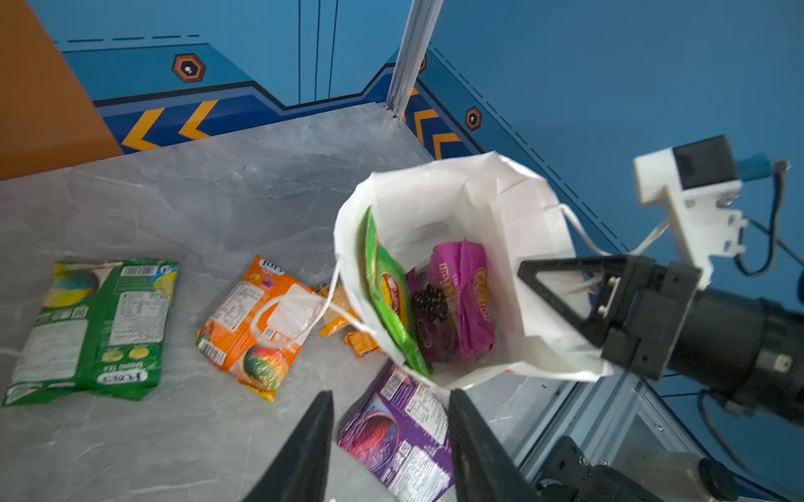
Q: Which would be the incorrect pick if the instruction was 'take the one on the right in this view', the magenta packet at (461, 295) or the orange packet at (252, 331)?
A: the orange packet
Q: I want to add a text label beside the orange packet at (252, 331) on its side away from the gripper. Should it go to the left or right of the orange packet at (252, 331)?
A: left
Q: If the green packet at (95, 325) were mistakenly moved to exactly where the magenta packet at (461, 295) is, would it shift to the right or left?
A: right
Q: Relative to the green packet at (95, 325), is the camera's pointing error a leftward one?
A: no
